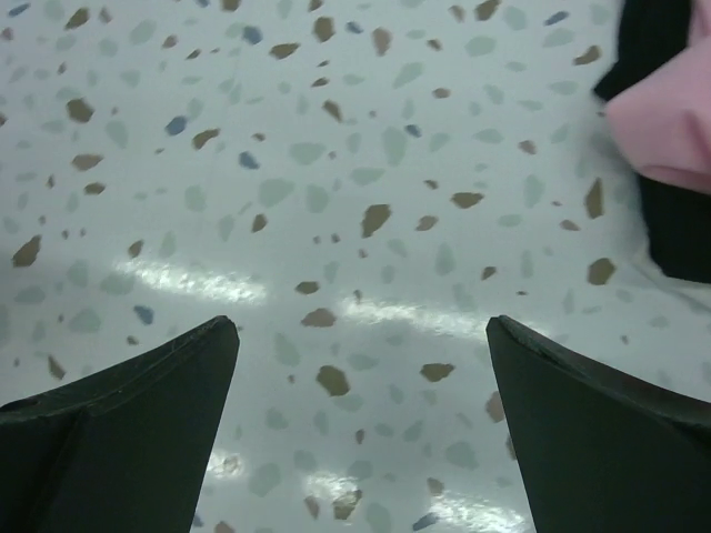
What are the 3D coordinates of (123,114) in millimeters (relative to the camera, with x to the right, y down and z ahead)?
(-164, -108, 295)

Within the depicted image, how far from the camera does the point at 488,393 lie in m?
0.256

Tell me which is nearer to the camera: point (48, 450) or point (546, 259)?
point (48, 450)

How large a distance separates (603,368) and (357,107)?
23.8 centimetres

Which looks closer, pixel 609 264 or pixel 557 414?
pixel 557 414

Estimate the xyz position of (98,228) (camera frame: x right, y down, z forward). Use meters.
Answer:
(-0.175, -0.030, 0.284)

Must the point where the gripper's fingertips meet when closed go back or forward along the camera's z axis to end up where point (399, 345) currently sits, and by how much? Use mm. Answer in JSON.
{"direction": "forward", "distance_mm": 114}

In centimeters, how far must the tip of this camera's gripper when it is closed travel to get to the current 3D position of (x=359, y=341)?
11.8

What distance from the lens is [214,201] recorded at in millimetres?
283

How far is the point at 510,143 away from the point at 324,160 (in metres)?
0.119

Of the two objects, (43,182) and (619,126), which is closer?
(619,126)

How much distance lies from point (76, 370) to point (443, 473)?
23.4cm

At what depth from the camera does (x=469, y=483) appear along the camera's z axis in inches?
9.83

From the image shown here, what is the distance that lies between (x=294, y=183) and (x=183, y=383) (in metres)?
0.194

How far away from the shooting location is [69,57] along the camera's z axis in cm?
30.4

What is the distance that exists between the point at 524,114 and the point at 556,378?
0.230 meters

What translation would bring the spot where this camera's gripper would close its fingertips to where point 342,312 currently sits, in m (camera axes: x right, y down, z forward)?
(-0.012, 0.006, 0.119)

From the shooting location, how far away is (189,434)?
11.1cm

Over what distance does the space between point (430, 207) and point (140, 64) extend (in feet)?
0.735

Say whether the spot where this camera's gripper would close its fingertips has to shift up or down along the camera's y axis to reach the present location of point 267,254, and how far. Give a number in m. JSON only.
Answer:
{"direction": "up", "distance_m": 0.030}

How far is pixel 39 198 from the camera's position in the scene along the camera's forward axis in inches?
11.40

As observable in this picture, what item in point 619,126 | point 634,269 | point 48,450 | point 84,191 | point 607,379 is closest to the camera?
point 48,450

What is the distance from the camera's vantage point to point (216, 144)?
0.288m

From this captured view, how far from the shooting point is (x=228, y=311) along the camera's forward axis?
0.273 meters

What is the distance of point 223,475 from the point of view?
258mm

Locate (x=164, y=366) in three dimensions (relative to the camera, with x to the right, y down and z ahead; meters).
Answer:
(-0.045, 0.021, 0.098)

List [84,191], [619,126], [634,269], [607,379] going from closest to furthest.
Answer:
[607,379]
[619,126]
[634,269]
[84,191]
